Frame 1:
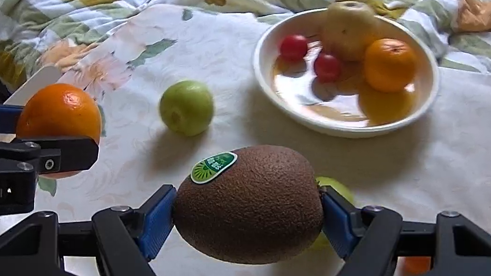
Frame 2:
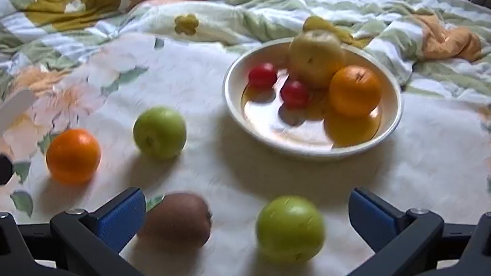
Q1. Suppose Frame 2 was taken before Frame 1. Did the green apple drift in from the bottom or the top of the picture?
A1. The bottom.

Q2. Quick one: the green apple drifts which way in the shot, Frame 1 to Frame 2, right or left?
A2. Right.

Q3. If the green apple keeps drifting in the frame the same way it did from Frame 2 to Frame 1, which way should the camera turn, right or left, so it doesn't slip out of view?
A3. Left.

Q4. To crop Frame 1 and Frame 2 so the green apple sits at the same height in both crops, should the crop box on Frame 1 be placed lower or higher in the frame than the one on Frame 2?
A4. Higher.

